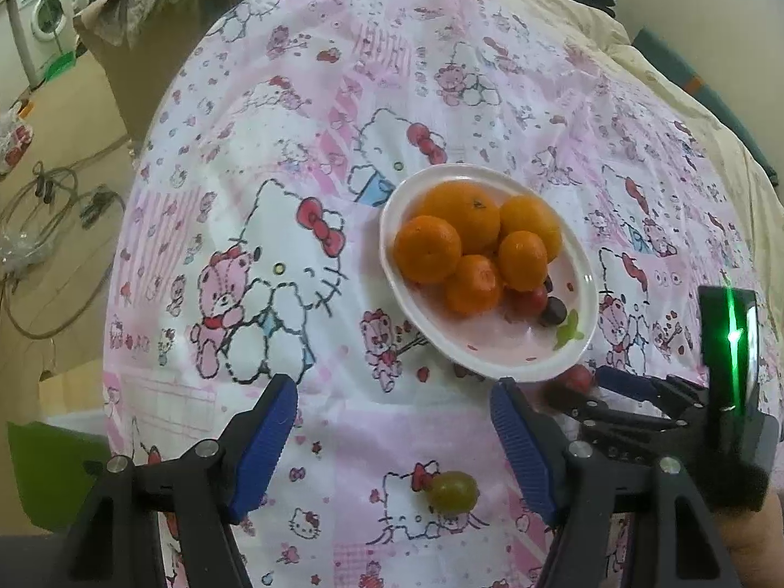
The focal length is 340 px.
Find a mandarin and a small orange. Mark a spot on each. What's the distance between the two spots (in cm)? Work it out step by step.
Mandarin: pixel (464, 204), depth ≈ 22.8 cm
Small orange: pixel (428, 253), depth ≈ 21.2 cm
Gap in the image plane ≈ 4.7 cm
Depth gap = 22.8 − 21.2 = 1.6 cm
Distance = √(gap in the image plane² + depth gap²) = √(4.7² + 1.6²) = 5.0 cm
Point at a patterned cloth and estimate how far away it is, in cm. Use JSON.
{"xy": [343, 81], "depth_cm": 30.4}
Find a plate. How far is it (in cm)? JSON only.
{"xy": [494, 344], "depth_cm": 24.0}
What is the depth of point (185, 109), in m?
0.239
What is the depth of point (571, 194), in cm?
33.5
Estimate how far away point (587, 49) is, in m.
0.752
